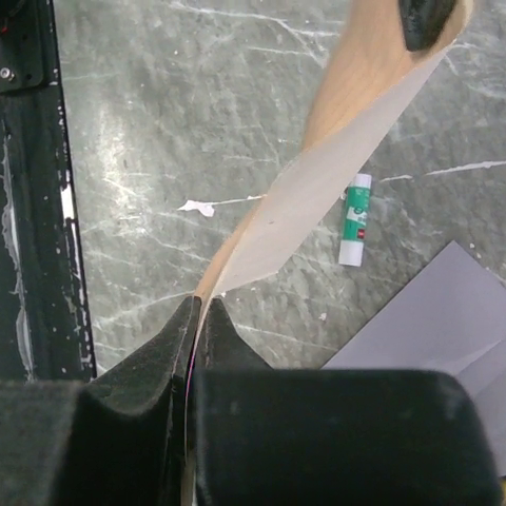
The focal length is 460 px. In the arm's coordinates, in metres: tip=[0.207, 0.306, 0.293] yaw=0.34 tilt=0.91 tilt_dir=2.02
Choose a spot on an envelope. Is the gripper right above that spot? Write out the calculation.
Envelope: pixel (453, 327)
Going straight down, the gripper lands at: (259, 280)
Offset right in the picture ≈ 0.173 m
Offset up in the picture ≈ -0.041 m
Picture right, in the arm's axes = (cos(yaw), sin(yaw)) = (cos(0.34), sin(0.34)) = (0.943, 0.333)
Picture up, in the arm's axes = (-sin(yaw), cos(yaw)) = (-0.333, 0.943)
Move = offset right * picture right + offset up * picture up = 0.173 * (0.943, 0.333) + (-0.041) * (-0.333, 0.943) = (0.177, 0.019) m
Target = tip + move = (0.207, 0.306) + (0.177, 0.019) = (0.384, 0.325) m
Distance to move = sqrt(0.177^2 + 0.019^2) = 0.178 m
Lined up (within 0.02 m)? 0.178 >= 0.02, so no
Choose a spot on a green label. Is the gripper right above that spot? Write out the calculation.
Green label: pixel (351, 231)
Going straight down, the gripper lands at: (259, 280)
Offset right in the picture ≈ 0.082 m
Offset up in the picture ≈ 0.044 m
Picture right, in the arm's axes = (cos(yaw), sin(yaw)) = (cos(0.34), sin(0.34)) = (0.943, 0.333)
Picture up, in the arm's axes = (-sin(yaw), cos(yaw)) = (-0.333, 0.943)
Move = offset right * picture right + offset up * picture up = 0.082 * (0.943, 0.333) + 0.044 * (-0.333, 0.943) = (0.063, 0.069) m
Target = tip + move = (0.207, 0.306) + (0.063, 0.069) = (0.270, 0.375) m
Distance to move = sqrt(0.063^2 + 0.069^2) = 0.093 m
Lined up (within 0.02 m)? 0.093 >= 0.02, so no
